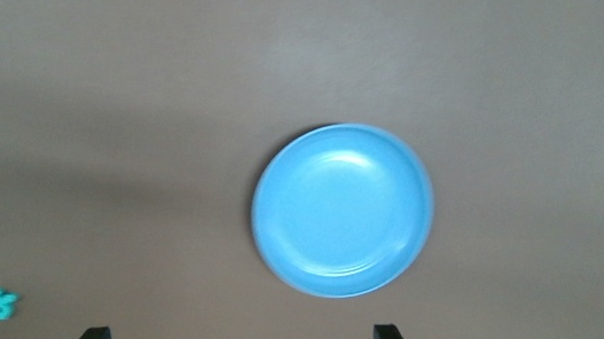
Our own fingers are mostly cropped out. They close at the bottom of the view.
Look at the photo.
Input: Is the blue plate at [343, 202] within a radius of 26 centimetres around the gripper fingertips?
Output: No.
